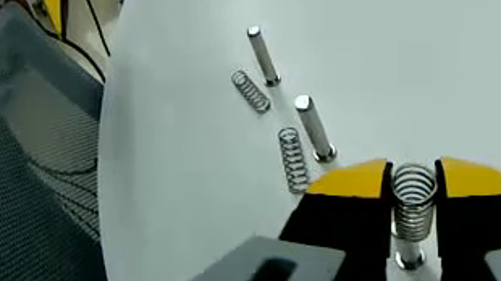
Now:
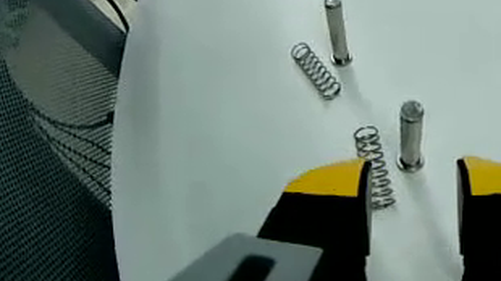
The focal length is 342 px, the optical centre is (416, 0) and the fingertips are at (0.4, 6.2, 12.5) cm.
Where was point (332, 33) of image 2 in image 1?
[258, 58]
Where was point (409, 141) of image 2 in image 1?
[314, 131]
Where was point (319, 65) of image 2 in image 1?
[254, 87]
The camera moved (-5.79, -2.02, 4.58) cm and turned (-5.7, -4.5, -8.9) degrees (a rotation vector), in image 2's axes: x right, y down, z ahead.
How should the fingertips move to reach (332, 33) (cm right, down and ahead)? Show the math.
Same point in image 1: (258, 58)
Lens distortion: too large to triangulate
Depth by eye ≈ 23.5 cm
Right of the camera = (x − centre x) × depth / focal length = (332 − 416) × 23.5 / 342 = -5.8 cm
Down from the camera = (y − centre y) × depth / focal length = (33 − 0) × 23.5 / 342 = 2.3 cm
From the fingertips = (right, down, depth) − fingertips = (-5.8, 2.3, 23.5) − (0.4, 6.2, 12.5) = (-6.2, -3.9, 11.0) cm
Between the fingers? no
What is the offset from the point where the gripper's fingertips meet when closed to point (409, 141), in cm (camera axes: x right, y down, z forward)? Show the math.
Same point in image 1: (314, 131)
Lens distortion: too large to triangulate
Depth by eye ≈ 16.7 cm
Right of the camera ≈ -0.4 cm
Down from the camera ≈ 7.3 cm
From the fingertips = (right, down, depth) − fingertips = (-0.4, 7.3, 16.7) − (0.4, 6.2, 12.5) = (-0.8, 1.1, 4.2) cm
Between the fingers? no
